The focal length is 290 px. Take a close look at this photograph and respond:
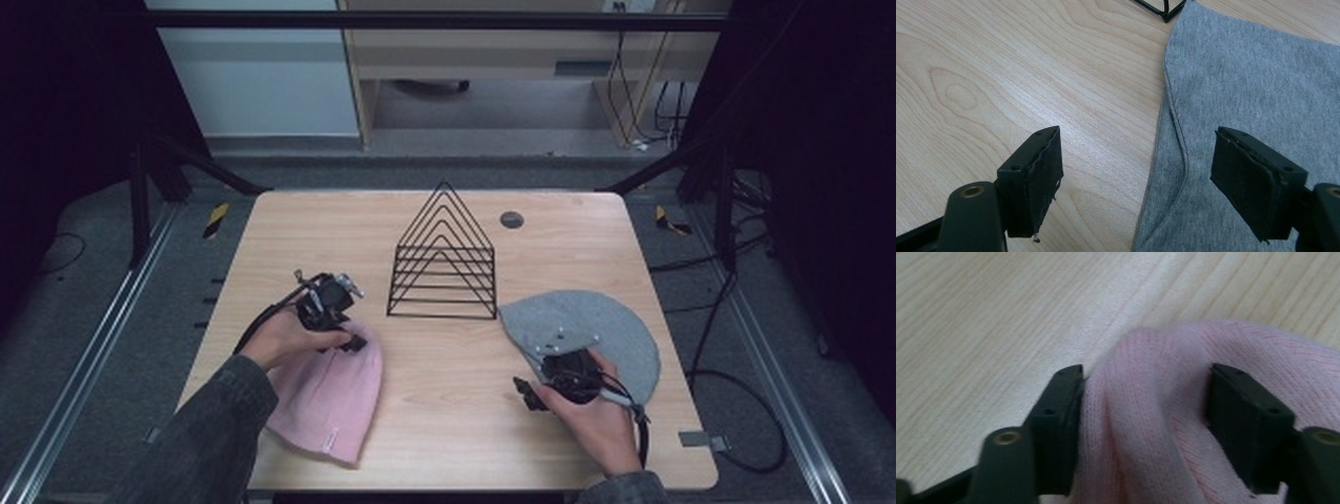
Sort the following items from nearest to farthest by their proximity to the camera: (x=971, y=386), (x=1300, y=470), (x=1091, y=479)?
1. (x=1300, y=470)
2. (x=1091, y=479)
3. (x=971, y=386)

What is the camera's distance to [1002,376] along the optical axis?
12.2cm

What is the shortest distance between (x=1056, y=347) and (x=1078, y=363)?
0.01 m

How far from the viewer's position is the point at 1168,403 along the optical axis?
0.308 feet

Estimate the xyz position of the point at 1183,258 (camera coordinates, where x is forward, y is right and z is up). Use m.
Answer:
(0.127, 0.030, 0.053)

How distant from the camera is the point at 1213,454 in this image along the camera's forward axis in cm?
9.6

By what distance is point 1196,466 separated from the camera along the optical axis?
0.309 feet

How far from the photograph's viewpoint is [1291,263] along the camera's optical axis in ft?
0.42

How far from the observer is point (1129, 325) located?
12.5cm

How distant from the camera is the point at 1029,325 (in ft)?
0.40

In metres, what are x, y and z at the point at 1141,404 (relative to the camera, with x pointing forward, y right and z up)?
(0.088, 0.007, -0.008)

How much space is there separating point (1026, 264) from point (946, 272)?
0.115 feet

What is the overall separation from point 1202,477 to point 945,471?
0.10 m

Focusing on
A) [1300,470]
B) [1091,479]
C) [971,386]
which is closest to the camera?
[1300,470]

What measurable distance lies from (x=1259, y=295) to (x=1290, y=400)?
0.178ft

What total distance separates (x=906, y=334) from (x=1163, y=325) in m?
0.11

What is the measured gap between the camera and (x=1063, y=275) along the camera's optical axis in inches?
4.91

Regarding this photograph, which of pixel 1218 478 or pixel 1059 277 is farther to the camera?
pixel 1059 277

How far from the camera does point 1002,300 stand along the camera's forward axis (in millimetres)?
123

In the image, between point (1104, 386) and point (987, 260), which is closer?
point (1104, 386)

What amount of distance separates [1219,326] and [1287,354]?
25mm

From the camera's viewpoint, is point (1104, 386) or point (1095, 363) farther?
point (1095, 363)

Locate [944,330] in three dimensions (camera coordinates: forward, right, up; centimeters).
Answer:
(12.2, -7.5, 2.0)
